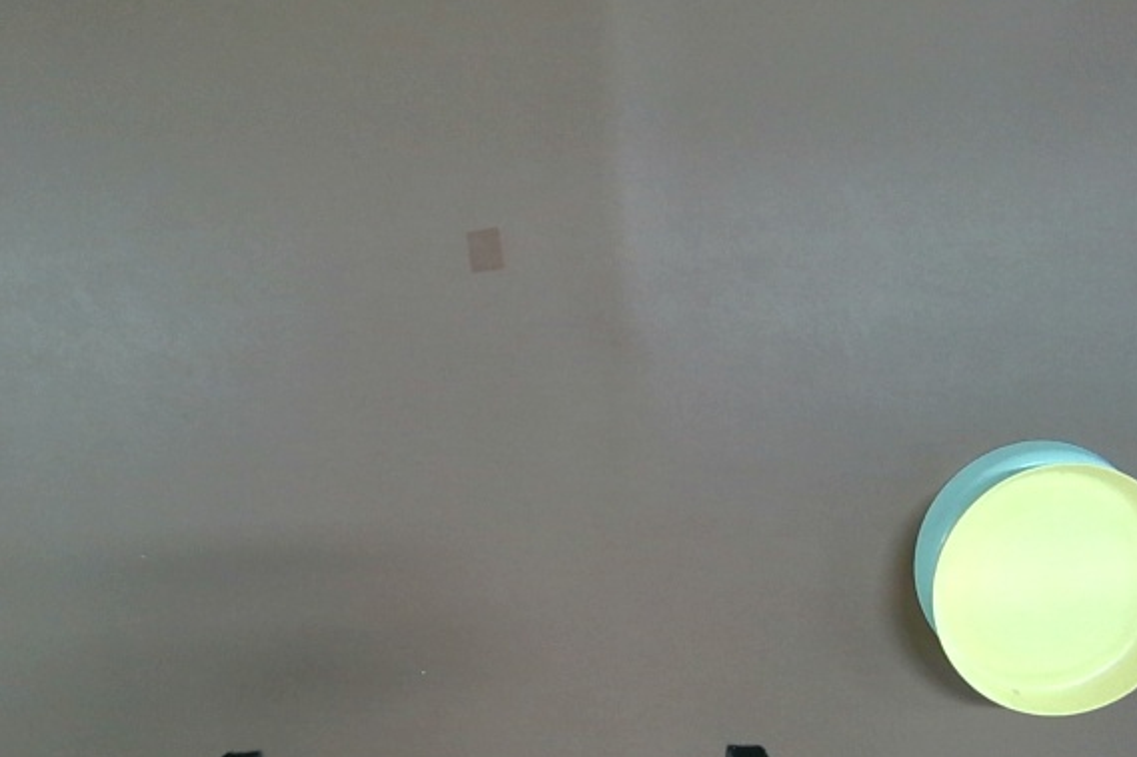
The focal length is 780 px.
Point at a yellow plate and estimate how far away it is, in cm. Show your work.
Position in the image: (1058, 570)
Edge pixels: (1057, 466), (1057, 714)
Size in the image = 714 - 466 = 248 px
Real size ≈ 18.1 cm
Depth = focal length × real size / size in the image = 780 × 18.1 / 248 = 56.9 cm
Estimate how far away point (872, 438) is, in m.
0.572
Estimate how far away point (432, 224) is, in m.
0.558
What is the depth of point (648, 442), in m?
0.572
